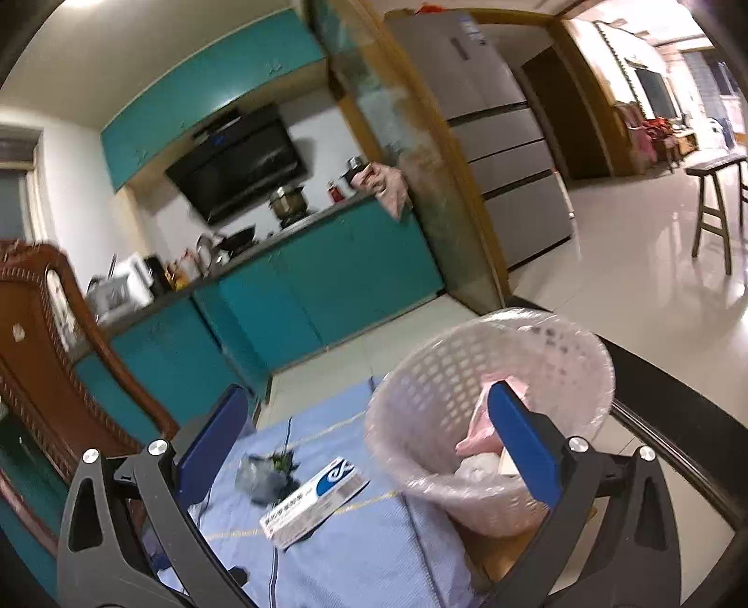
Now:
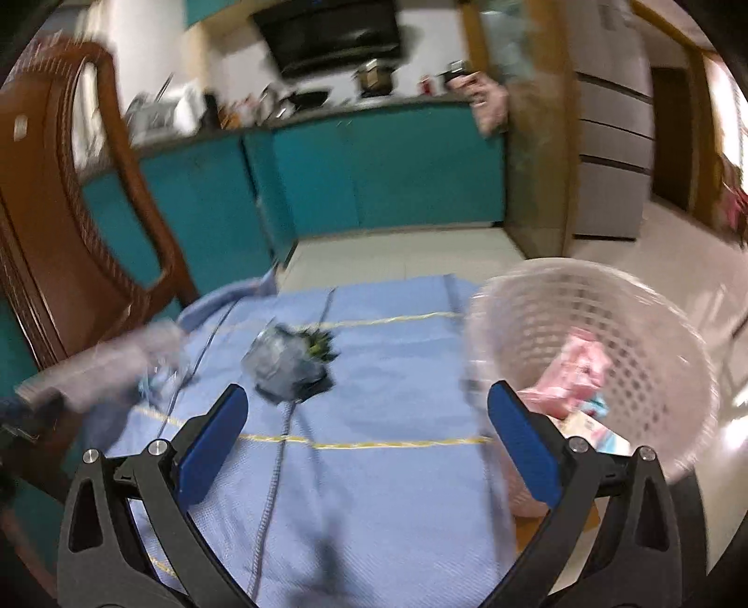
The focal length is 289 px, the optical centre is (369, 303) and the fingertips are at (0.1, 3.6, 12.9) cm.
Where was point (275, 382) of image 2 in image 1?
[259, 492]
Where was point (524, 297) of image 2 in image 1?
[425, 375]
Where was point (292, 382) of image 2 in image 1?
[270, 490]
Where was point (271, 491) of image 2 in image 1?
[273, 566]
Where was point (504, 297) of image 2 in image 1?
[398, 385]
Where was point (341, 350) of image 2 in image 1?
[301, 460]
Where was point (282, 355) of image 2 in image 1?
[257, 474]
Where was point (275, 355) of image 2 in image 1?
[252, 475]
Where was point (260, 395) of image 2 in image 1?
[254, 504]
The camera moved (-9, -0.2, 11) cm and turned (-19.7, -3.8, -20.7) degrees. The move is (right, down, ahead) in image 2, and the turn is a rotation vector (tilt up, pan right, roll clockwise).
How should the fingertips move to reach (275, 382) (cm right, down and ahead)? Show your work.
Same point in image 1: (259, 492)
Lens distortion: too large to triangulate
Depth ≈ 24.1 cm
Right of the camera ≈ -8.4 cm
Down from the camera ≈ 7.0 cm
From the fingertips = (right, down, depth) - fingertips = (-8.4, 7.0, 24.1) - (0.1, 3.6, 12.9) = (-8.5, 3.4, 11.2) cm
Is that point where the fingertips would close? no
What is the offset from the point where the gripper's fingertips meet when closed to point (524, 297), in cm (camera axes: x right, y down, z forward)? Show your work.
Same point in image 1: (425, 375)
Lens distortion: too large to triangulate
Depth ≈ 29.1 cm
Right of the camera ≈ 17.4 cm
Down from the camera ≈ -0.7 cm
From the fingertips = (right, down, depth) - fingertips = (17.4, -0.7, 29.1) - (0.1, 3.6, 12.9) = (17.3, -4.3, 16.2) cm
Is that point where the fingertips would close? no
